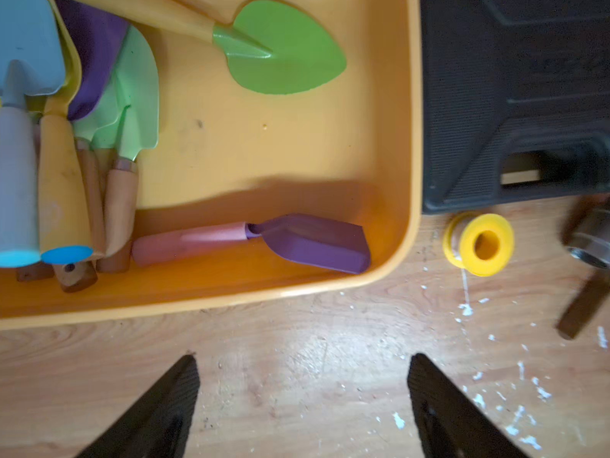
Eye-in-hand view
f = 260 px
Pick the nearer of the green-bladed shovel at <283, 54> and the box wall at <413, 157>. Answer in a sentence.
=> Between the green-bladed shovel at <283, 54> and the box wall at <413, 157>, the one more in the foreground is the box wall.
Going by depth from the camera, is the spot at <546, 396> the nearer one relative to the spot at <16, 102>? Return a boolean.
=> false
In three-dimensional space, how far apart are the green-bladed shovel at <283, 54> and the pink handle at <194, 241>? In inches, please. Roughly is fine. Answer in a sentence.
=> The distance from the green-bladed shovel at <283, 54> to the pink handle at <194, 241> is 6 inches.
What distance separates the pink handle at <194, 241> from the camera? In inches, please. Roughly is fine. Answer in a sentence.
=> Seen from the camera, the pink handle at <194, 241> lies at a depth of 8 inches.
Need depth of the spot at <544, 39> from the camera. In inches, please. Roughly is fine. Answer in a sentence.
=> The camera's distance to the spot at <544, 39> comes out to 7 inches.
